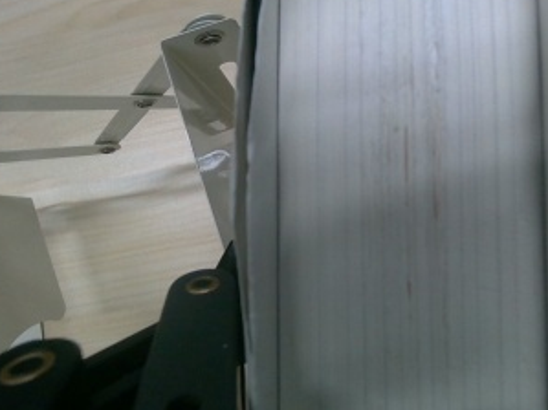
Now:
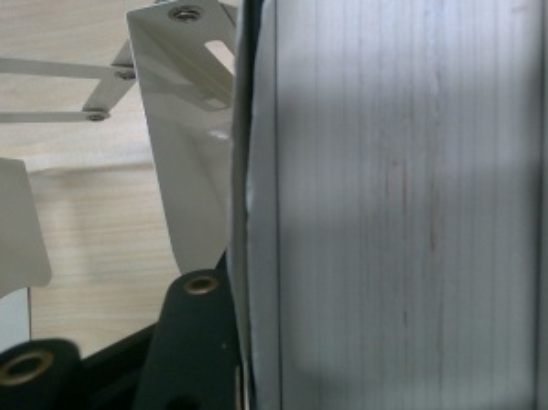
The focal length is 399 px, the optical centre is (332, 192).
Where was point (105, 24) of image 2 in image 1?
[99, 60]
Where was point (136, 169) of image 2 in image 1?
[142, 195]
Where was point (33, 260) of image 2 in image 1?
[49, 292]
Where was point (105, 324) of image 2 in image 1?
hidden
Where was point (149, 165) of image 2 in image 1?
[154, 190]
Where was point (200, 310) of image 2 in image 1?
on the gripper
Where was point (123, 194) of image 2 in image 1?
[130, 220]
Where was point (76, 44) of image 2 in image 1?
[71, 81]
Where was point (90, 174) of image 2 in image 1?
[96, 204]
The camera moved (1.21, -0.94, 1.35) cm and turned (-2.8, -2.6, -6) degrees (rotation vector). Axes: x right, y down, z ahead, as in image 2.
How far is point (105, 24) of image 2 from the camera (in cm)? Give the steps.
Match in image 1: (99, 60)
Lens distortion: small
With the camera's turn undone = (99, 60) rotated by (2.8, 2.6, 6) degrees = (134, 19)
Disparity in x = 134 - 105 = 29 px
Pixels from centre = 134 - 332 = -198 px
Depth = (focal length · move right - pixels from centre · move ahead) / disparity = (399 · 1.21 - (-198) · 1.35) / 29 = (482.79 - (-267.3)) / 29 = 750.09 / 29 = 25.9 cm
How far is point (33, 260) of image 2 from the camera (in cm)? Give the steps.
Match in image 1: (49, 292)
Lens distortion: small
With the camera's turn undone = (49, 292) rotated by (2.8, 2.6, 6) degrees = (70, 241)
Disparity in x = 70 - 33 = 37 px
Pixels from centre = 70 - 332 = -262 px
Depth = (focal length · move right - pixels from centre · move ahead) / disparity = (399 · 1.21 - (-262) · 1.35) / 37 = (482.79 - (-353.7)) / 37 = 836.49 / 37 = 22.6 cm
